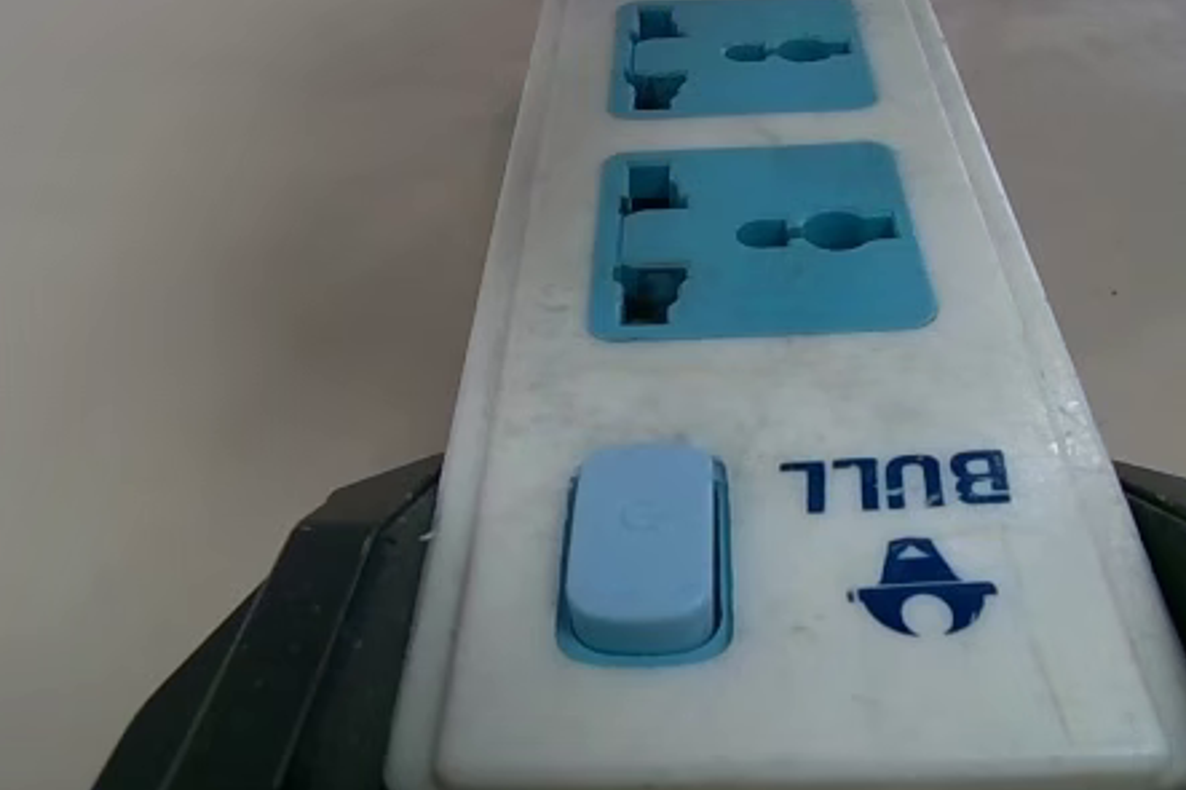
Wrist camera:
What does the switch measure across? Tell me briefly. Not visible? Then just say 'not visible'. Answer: Roughly 12 mm.
